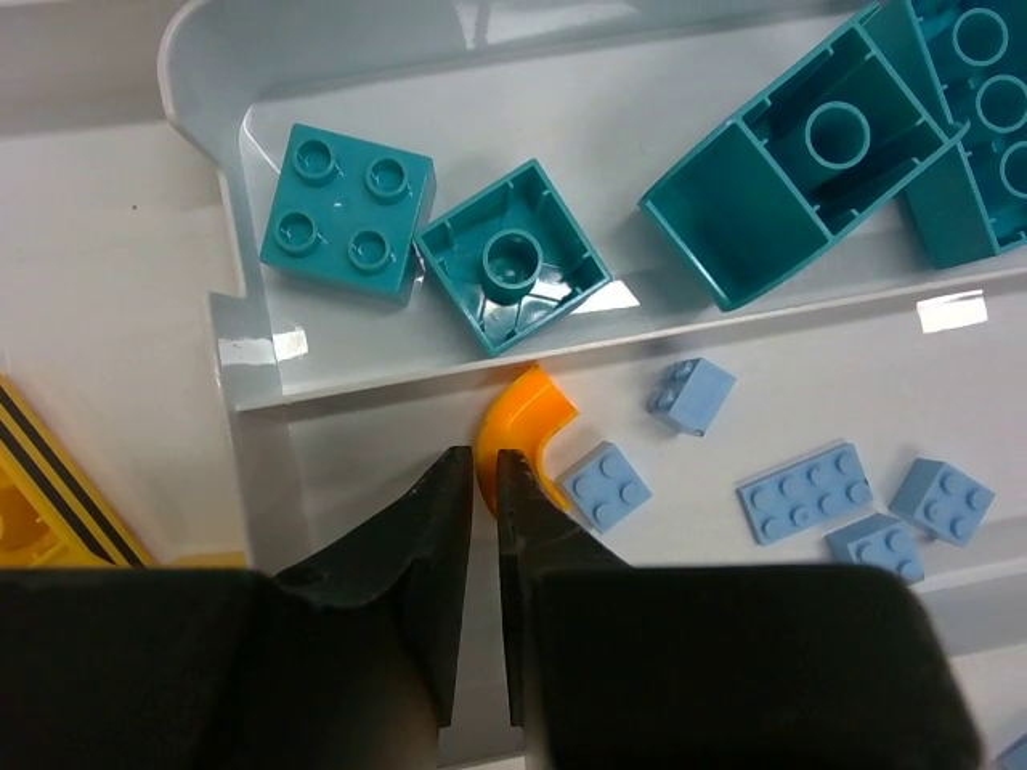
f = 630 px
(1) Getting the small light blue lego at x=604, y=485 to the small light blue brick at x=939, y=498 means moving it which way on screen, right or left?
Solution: right
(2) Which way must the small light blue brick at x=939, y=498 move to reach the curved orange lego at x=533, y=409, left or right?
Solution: left
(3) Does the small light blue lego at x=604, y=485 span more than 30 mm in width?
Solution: no
